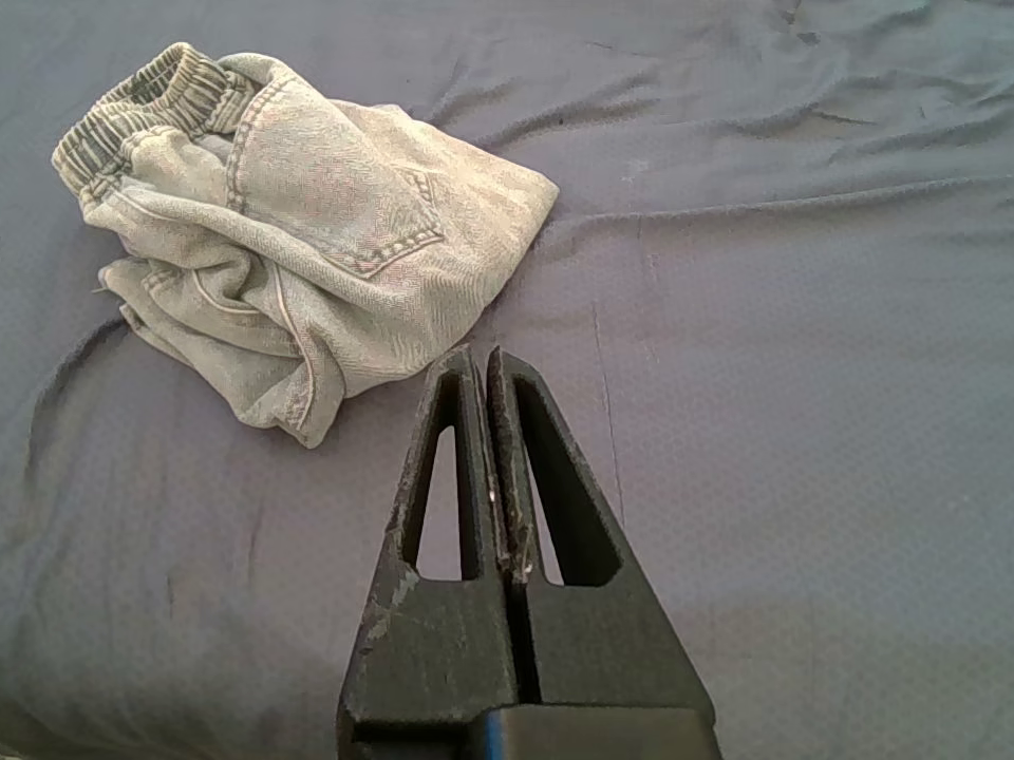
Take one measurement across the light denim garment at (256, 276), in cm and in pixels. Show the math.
Actual size ~ 20.2 cm
Opposite edges: (207, 380), (339, 101)
Size in pixels = sqrt((339 - 207)**2 + (380 - 101)**2) = 309 px
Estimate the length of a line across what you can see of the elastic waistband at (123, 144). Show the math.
Actual size ~ 14.0 cm
Opposite edges: (67, 185), (225, 70)
Size in pixels = sqrt((225 - 67)**2 + (185 - 70)**2) = 195 px
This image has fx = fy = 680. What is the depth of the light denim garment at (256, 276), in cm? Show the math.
Depth = focal length * actual size / size in pixels = 680 * 20.2 / 309 = 44.5 cm
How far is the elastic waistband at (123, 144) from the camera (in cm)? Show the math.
Depth = focal length * actual size / size in pixels = 680 * 14.0 / 195 = 48.8 cm
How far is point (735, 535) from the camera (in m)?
0.389
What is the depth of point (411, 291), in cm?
39.1
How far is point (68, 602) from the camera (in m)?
0.368
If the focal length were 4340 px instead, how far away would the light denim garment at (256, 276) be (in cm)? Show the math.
Depth = focal length * actual size / size in pixels = 4340 * 20.2 / 309 = 283.7 cm
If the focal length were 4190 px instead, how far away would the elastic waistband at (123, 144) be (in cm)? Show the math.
Depth = focal length * actual size / size in pixels = 4190 * 14.0 / 195 = 300.8 cm
